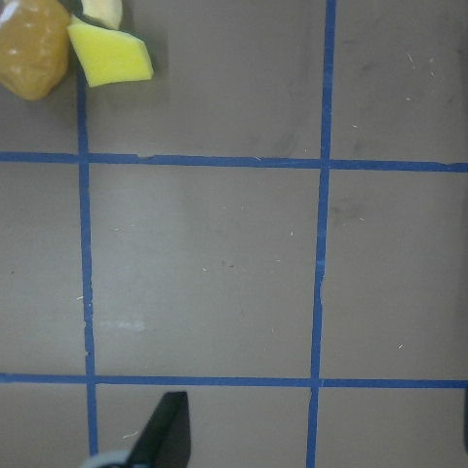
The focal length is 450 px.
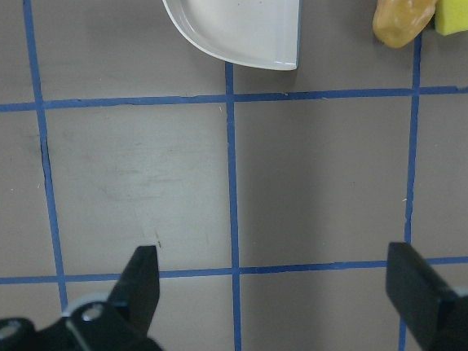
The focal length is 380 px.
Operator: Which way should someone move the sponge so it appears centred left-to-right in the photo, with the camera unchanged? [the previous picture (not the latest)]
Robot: right
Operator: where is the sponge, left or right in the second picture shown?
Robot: right
